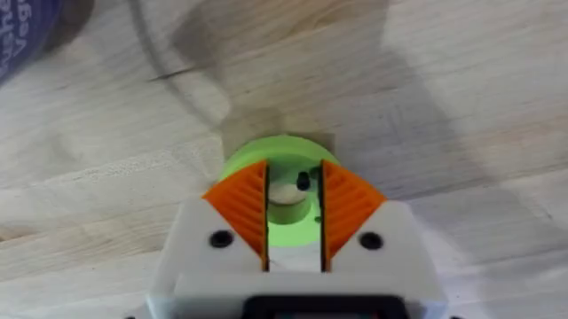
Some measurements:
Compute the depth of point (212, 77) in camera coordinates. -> roughly 19.4 cm
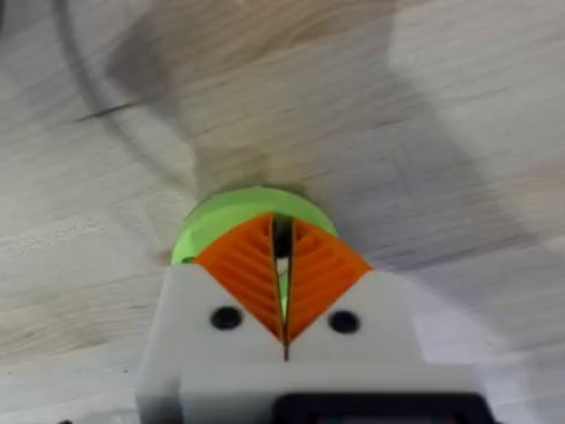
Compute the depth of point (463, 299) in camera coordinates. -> roughly 25.8 cm
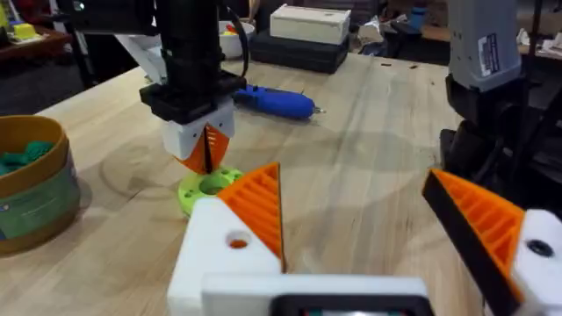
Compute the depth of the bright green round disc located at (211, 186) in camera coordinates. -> roughly 41.9 cm
